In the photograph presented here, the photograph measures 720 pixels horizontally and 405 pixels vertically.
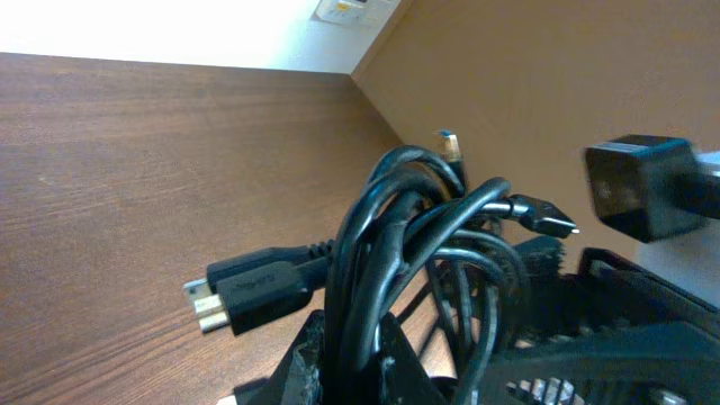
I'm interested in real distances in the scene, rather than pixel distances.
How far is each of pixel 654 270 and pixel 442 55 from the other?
749mm

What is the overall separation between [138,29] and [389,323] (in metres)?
0.61

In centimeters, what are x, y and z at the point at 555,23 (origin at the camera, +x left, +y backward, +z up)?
(-37.1, -68.9, 34.3)

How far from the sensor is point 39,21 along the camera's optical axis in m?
0.44

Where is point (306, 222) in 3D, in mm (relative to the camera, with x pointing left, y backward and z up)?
(84, -569, -30)

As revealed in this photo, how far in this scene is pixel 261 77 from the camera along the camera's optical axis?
0.73 meters

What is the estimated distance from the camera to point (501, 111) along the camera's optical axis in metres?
0.78

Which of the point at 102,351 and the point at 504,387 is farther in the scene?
the point at 102,351

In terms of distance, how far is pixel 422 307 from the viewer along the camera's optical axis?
0.61 metres

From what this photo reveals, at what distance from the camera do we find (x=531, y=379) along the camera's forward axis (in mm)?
133

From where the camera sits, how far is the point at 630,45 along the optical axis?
24.86 inches

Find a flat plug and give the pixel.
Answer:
[253,290]

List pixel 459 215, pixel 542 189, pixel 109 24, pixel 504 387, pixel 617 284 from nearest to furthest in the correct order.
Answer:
pixel 459 215
pixel 504 387
pixel 617 284
pixel 109 24
pixel 542 189

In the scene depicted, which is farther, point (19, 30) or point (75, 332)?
point (19, 30)

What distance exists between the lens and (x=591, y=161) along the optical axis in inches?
7.36

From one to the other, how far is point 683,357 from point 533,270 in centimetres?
9.4

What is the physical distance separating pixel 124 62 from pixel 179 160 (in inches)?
7.56

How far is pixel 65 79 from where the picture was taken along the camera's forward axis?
0.47m
